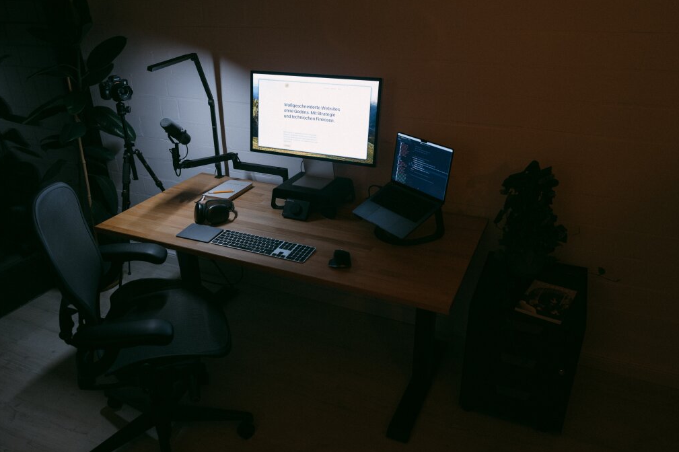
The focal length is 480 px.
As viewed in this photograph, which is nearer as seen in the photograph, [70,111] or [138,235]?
[138,235]

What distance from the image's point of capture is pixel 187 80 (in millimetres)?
2713

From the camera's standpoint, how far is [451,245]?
204cm

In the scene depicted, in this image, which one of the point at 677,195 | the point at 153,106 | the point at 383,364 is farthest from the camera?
the point at 153,106

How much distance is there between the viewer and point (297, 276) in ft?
5.95

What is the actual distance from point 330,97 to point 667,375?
6.86ft

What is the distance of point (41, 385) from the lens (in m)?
2.30

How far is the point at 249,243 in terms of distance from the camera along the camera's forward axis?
2012 millimetres

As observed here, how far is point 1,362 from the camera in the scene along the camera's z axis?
8.00ft

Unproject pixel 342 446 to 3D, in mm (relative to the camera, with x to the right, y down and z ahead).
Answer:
(14, 929, 2003)

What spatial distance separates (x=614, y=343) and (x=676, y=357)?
26 centimetres

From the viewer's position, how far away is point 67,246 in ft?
5.46

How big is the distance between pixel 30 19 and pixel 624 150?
3.25 m

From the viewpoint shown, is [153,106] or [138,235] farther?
[153,106]

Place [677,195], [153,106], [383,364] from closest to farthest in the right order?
[677,195]
[383,364]
[153,106]

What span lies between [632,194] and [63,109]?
3012 millimetres

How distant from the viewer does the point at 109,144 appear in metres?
3.16

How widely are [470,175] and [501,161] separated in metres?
0.16

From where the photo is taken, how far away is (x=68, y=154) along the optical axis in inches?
125

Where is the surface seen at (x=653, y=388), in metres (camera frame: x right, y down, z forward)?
(1.51, 0.78, 2.31)

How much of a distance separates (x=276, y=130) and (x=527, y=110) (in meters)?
1.16

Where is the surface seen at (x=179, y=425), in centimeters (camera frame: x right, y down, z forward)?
(-70, 88, 209)
